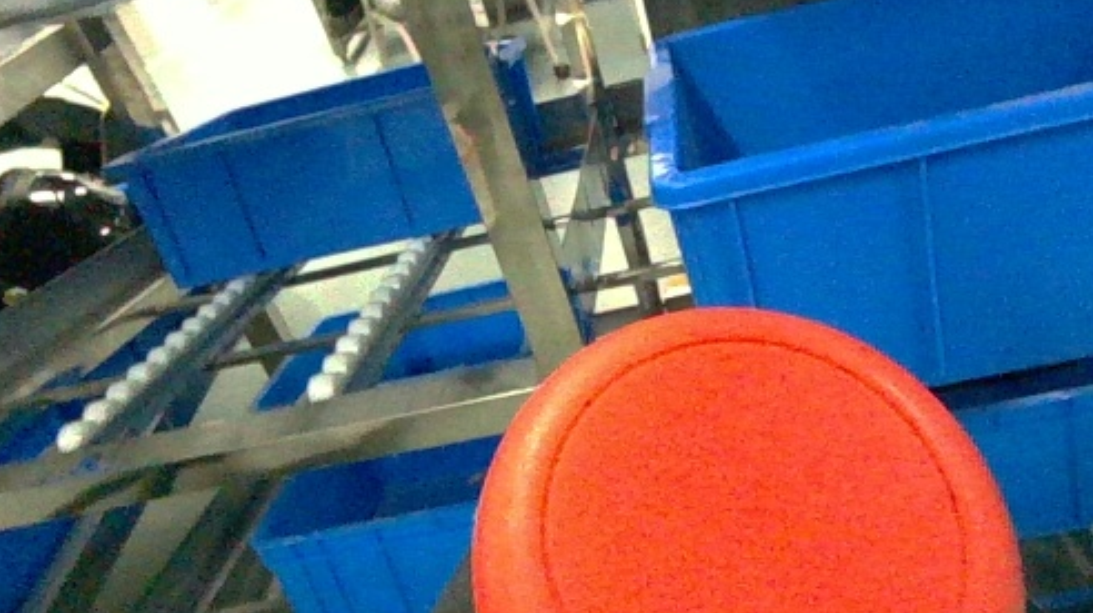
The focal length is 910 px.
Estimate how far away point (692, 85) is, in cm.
76.1
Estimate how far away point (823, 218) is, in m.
0.460
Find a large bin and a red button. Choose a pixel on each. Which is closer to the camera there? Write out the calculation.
Large bin: pixel (998, 185), depth ≈ 44.8 cm
Red button: pixel (751, 547), depth ≈ 6.3 cm
Comparison: 6.3 < 44.8
Closer to the camera: red button
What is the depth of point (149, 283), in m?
1.217
